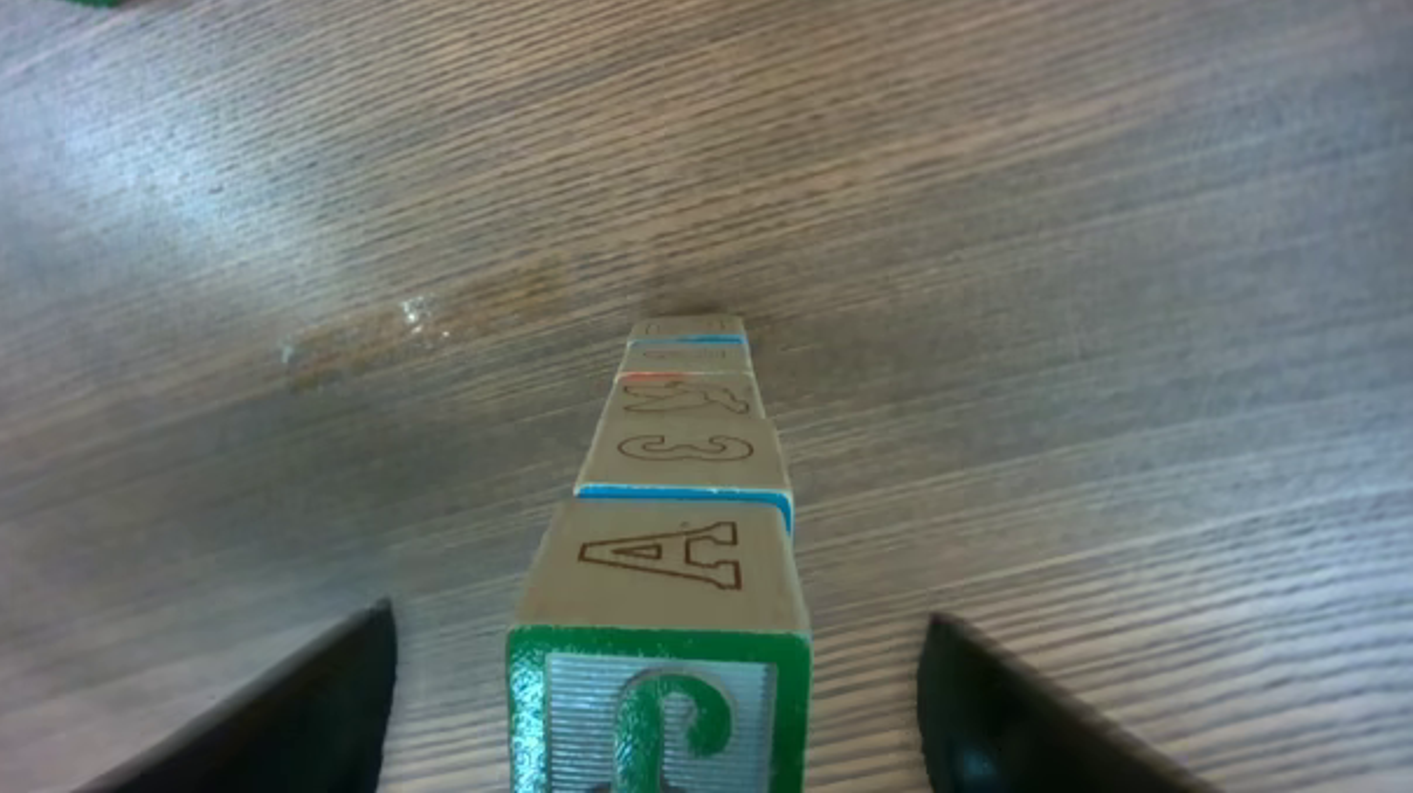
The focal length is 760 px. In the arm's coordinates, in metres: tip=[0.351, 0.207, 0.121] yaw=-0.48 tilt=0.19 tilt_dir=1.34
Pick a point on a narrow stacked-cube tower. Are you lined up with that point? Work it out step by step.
Narrow stacked-cube tower: pixel (660, 621)
Spot straight below the gripper: (655, 648)
Offset right in the picture: about 0.001 m
Offset up in the picture: about 0.015 m
Picture right, in the arm's axes = (cos(yaw), sin(yaw)) = (cos(-0.48), sin(-0.48)) = (0.887, -0.462)
Picture up, in the arm's axes = (-sin(yaw), cos(yaw)) = (0.462, 0.887)
Move = offset right * picture right + offset up * picture up = 0.001 * (0.887, -0.462) + 0.015 * (0.462, 0.887) = (0.008, 0.013) m
Target = tip + move = (0.351, 0.207) + (0.008, 0.013) = (0.359, 0.220) m
Length of the move = sqrt(0.008^2 + 0.013^2) = 0.015 m
Lined up (within 0.02 m)? 0.015 < 0.02, so yes
